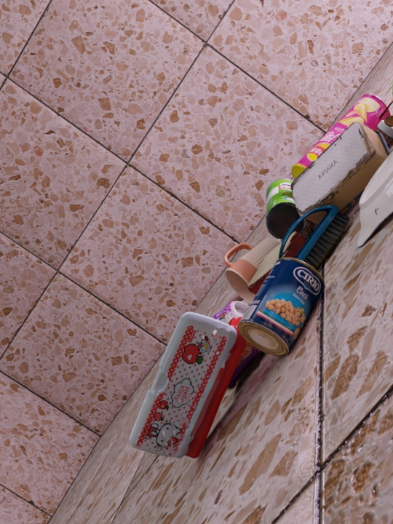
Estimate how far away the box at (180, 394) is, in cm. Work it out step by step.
Endpoints: (217, 319), (159, 455)
Physical span ≈ 20.0 cm
Apparent span = √((217 - 159)² + (455 - 319)²) = 148 px
Focal length ≈ 670 px
Depth = focal length · physical span / apparent span = 670 · 20.0 / 148 = 90.5 cm
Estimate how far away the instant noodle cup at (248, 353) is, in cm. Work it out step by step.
Endpoints: (230, 301), (246, 375)
Physical span ≈ 11.5 cm
Apparent span = √((246 - 230)² + (375 - 301)²) = 76 px
Depth = focal length · physical span / apparent span = 670 · 11.5 / 76 = 101.4 cm
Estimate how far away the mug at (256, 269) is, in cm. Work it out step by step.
Endpoints: (276, 238), (240, 297)
Physical span ≈ 13.1 cm
Apparent span = √((276 - 240)² + (297 - 238)²) = 69 px
Depth = focal length · physical span / apparent span = 670 · 13.1 / 69 = 127.2 cm
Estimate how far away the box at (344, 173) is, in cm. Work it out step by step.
Endpoints: (298, 212), (379, 135)
Physical span ≈ 17.8 cm
Apparent span = √((379 - 298)² + (212 - 135)²) = 112 px
Depth = focal length · physical span / apparent span = 670 · 17.8 / 112 = 106.5 cm
